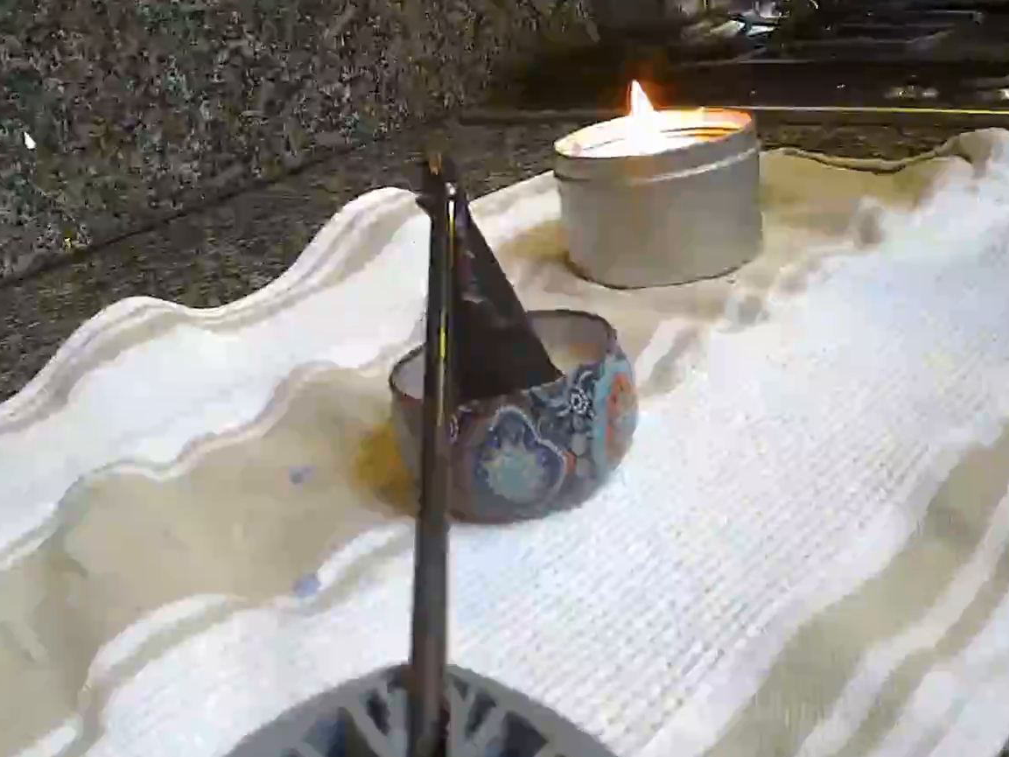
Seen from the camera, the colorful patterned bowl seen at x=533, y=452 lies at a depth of 19.2 cm.
